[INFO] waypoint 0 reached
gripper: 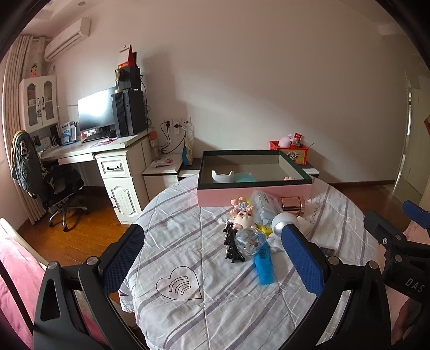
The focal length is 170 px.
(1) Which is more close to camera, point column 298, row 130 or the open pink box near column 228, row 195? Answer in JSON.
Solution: {"result": "open pink box near column 228, row 195"}
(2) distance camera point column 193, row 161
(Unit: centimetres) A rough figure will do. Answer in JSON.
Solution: {"result_cm": 148}
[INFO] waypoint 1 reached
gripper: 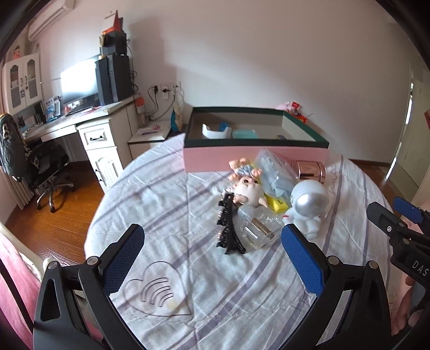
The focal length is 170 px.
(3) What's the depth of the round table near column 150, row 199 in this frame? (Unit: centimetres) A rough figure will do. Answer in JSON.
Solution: {"result_cm": 22}
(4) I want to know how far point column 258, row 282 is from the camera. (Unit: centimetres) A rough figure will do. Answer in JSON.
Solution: {"result_cm": 13}
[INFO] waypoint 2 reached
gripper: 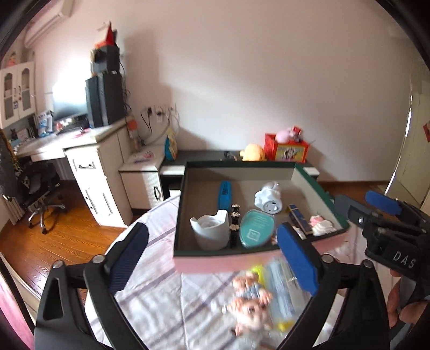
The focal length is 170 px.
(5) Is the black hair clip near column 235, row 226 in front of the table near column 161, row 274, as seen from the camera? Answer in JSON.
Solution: {"result": false}
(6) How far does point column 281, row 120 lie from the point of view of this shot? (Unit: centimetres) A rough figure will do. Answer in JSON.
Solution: {"result_cm": 124}
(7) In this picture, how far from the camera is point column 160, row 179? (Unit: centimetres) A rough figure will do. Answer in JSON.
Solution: {"result_cm": 108}
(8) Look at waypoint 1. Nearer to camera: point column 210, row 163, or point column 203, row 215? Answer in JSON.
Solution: {"result": "point column 203, row 215"}
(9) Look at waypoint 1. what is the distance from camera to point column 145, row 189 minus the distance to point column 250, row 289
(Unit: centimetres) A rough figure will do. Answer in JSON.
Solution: {"result_cm": 12}
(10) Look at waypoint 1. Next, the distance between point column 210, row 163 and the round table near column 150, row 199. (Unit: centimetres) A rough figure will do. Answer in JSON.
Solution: {"result_cm": 11}
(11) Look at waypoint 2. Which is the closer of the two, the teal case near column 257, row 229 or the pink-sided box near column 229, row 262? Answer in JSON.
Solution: {"result": "pink-sided box"}
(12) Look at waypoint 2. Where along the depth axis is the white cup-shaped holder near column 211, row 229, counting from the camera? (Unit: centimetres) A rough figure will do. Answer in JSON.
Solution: {"result_cm": 21}
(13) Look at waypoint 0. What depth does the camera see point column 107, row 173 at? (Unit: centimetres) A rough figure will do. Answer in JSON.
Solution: {"result_cm": 107}
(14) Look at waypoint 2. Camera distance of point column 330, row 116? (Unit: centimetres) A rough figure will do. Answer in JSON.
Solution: {"result_cm": 120}
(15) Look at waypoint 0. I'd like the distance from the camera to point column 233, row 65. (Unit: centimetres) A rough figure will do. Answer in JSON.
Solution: {"result_cm": 120}
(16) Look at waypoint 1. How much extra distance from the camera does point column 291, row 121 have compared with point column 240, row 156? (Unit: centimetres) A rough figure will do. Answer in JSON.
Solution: {"result_cm": 14}
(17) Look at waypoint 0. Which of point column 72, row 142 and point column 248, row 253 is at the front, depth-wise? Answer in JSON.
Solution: {"result": "point column 248, row 253"}
